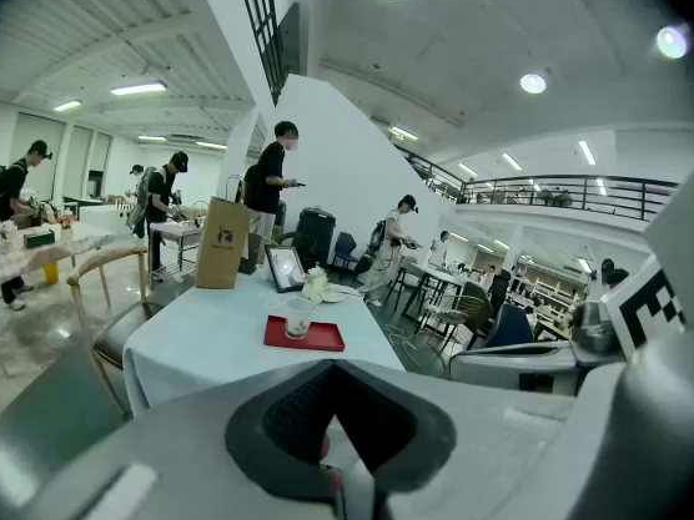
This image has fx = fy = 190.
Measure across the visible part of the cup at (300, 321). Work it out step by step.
Physical size ≈ 9.8 cm
Opposite edges: (300, 297), (300, 337)
Size in the image = 337 - 297 = 40 px
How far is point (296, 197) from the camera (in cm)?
316.9
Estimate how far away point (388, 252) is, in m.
2.304
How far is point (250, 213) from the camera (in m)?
0.532
